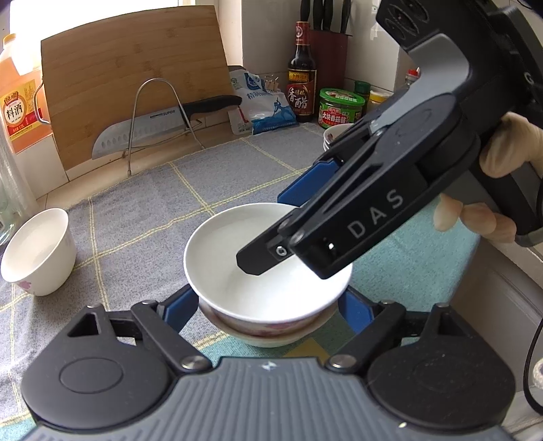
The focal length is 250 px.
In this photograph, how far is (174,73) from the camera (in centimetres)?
37.5

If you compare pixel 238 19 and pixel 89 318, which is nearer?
pixel 89 318

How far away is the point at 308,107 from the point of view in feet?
1.733

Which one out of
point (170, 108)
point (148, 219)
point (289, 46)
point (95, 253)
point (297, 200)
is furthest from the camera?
point (289, 46)

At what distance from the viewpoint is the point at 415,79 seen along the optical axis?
39.3 cm

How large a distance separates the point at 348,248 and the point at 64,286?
0.291 meters

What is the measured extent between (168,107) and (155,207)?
19.8 cm

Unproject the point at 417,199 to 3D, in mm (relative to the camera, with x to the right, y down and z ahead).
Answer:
(45, -9, 67)

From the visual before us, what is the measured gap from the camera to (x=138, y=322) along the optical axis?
79mm

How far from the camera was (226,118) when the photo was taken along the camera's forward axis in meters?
0.550

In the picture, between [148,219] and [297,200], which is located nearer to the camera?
[297,200]

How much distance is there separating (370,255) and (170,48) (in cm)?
47.0

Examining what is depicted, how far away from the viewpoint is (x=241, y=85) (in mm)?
471

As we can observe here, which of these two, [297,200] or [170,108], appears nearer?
[297,200]

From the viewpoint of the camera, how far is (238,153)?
42.5 centimetres

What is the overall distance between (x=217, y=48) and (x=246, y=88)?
0.110 metres

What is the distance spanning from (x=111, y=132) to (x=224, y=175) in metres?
0.209

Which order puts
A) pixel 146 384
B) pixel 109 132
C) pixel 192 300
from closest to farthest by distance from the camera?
1. pixel 146 384
2. pixel 192 300
3. pixel 109 132

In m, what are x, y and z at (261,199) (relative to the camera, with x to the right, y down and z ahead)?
(-0.009, -0.038, 0.327)

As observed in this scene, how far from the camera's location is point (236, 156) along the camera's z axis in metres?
0.414

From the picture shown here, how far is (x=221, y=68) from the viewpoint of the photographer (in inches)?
16.82

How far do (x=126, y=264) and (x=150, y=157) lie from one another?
10.28 inches

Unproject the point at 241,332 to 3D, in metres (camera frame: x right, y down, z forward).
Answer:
(-0.015, 0.057, 0.129)
